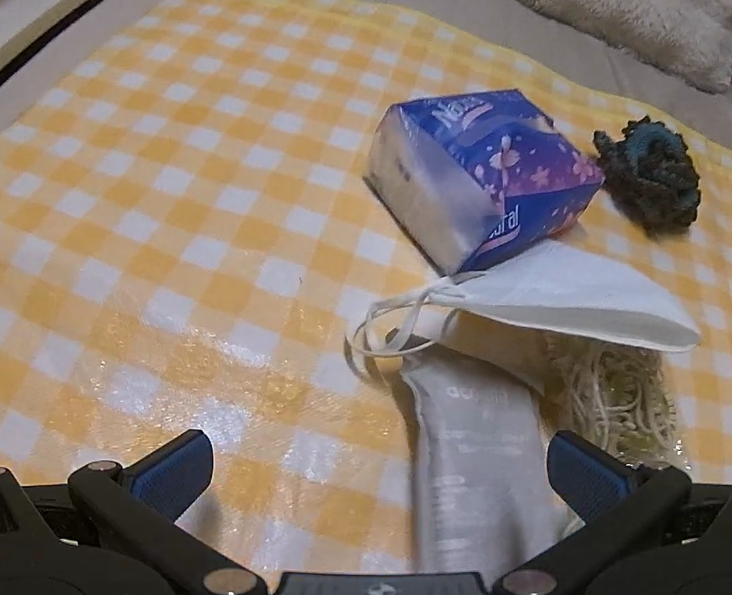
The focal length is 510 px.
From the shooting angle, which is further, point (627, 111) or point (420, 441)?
point (627, 111)

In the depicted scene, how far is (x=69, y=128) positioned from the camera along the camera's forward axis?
268 millimetres

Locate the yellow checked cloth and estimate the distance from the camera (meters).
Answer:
[123, 202], 0.245 meters

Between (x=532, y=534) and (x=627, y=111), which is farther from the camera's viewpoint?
(x=627, y=111)

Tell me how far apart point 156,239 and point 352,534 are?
165mm

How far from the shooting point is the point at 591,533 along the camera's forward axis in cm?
6.9

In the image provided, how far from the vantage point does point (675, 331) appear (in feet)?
0.582

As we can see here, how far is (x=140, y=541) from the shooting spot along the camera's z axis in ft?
0.221

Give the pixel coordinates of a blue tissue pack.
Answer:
(480,178)

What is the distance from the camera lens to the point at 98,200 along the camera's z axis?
0.791ft

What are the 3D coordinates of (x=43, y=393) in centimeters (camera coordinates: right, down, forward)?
(-13.7, 3.9, 18.0)

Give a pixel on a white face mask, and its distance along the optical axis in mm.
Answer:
(572,307), 185 mm

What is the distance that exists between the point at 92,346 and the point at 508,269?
198mm

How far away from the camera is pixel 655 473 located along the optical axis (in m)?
0.088

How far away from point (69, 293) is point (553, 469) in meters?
0.211

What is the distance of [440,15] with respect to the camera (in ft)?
1.528

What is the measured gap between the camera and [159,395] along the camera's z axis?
0.194 meters

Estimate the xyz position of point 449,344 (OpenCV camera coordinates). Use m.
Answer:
(0.036, 0.020, 0.215)

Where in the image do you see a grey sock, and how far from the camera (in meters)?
[473, 466], 0.185 meters

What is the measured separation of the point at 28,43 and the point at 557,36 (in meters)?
0.545
